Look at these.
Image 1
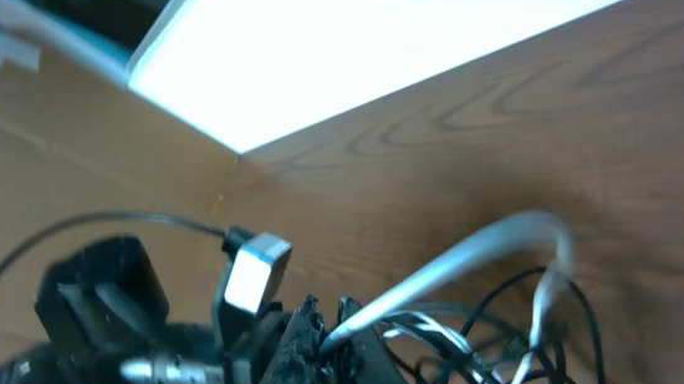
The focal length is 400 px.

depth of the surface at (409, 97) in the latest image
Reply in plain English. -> It's about 69.1 centimetres away.
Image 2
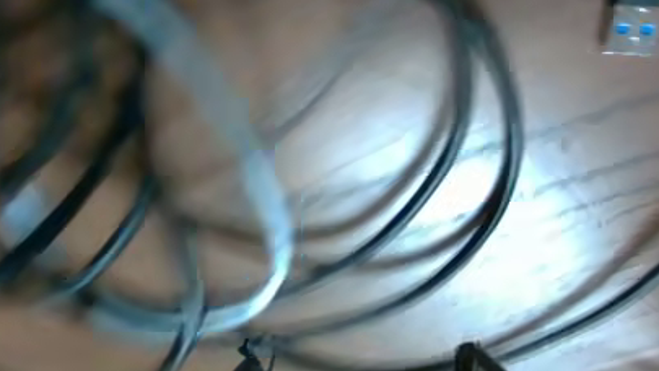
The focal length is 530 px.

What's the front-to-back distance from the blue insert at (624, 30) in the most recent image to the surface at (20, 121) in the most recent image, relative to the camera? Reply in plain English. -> Just about 3.9 centimetres.
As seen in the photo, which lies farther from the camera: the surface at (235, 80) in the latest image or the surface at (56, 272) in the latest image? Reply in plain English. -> That would be the surface at (56, 272) in the latest image.
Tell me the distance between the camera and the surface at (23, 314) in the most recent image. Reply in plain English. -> It's 22.5 centimetres away.
